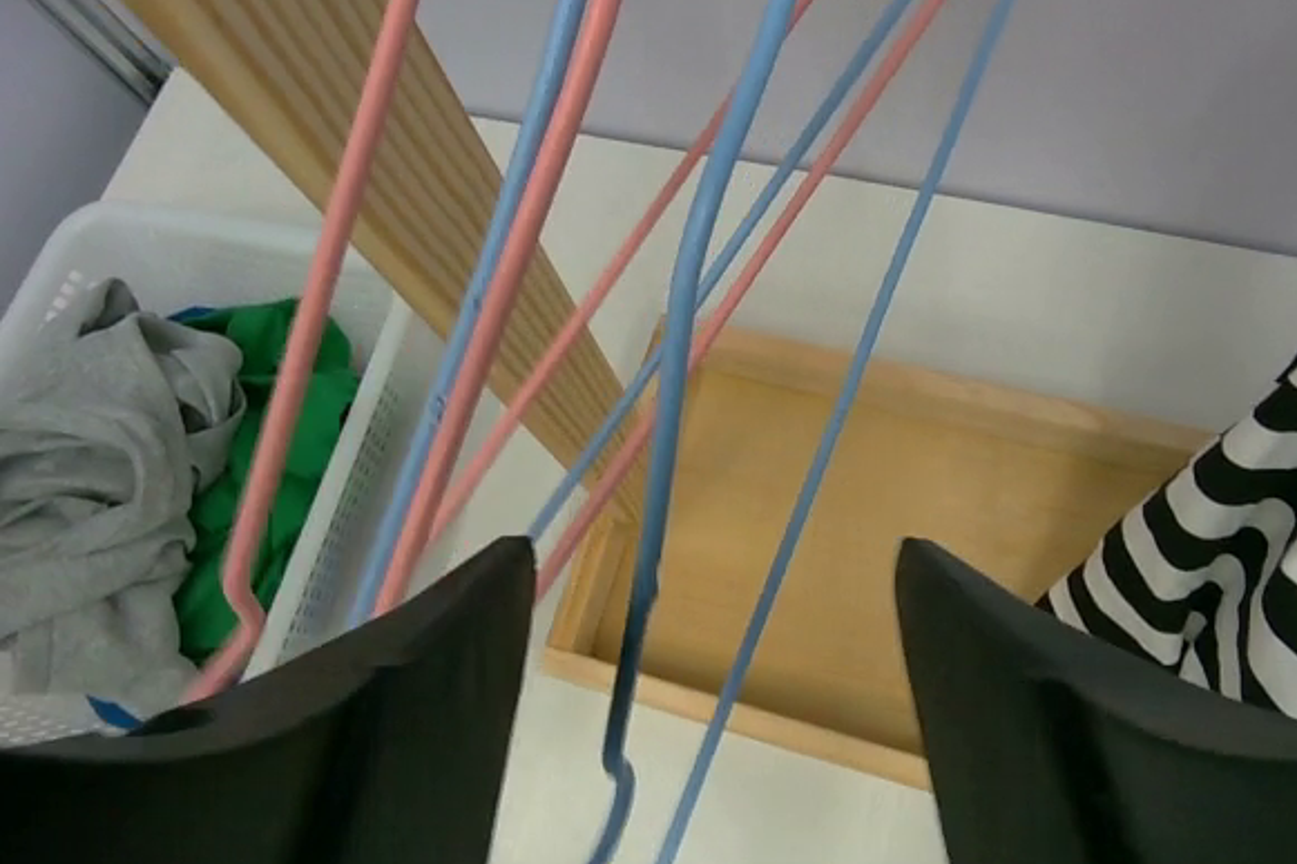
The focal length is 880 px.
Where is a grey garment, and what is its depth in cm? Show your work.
Location: (121, 409)
Endpoints: (68, 690), (139, 310)
Size in the image = sqrt((139 - 68)^2 + (690 - 310)^2) = 387 px
Actual size: about 21.4 cm
Distance from the camera = focal length * actual size / size in the image = 880 * 21.4 / 387 = 48.7 cm
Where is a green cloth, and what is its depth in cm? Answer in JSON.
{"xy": [255, 327], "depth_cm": 56.5}
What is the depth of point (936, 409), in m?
0.554
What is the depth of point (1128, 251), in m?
0.607
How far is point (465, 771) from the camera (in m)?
0.115
